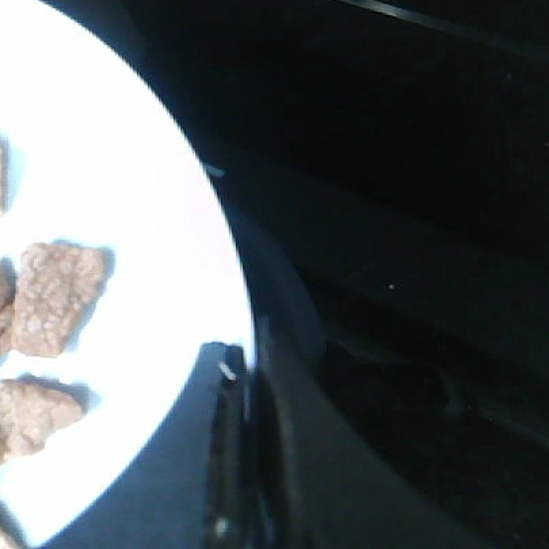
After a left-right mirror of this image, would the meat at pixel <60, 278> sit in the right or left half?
Right
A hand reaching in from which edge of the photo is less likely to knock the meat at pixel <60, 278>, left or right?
Right
